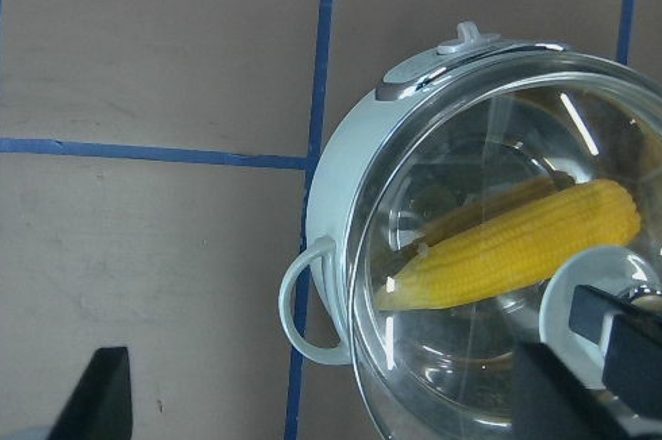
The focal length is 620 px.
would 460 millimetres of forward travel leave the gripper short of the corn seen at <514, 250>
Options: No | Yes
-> No
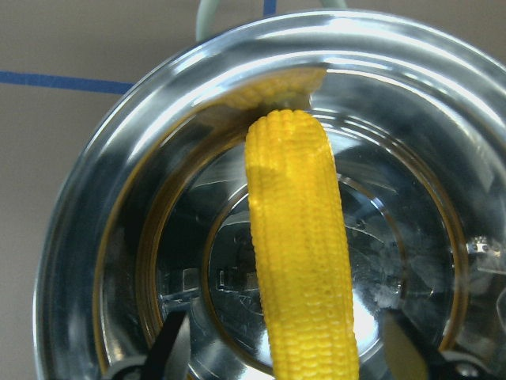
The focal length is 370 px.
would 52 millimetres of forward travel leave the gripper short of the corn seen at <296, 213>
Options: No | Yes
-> No
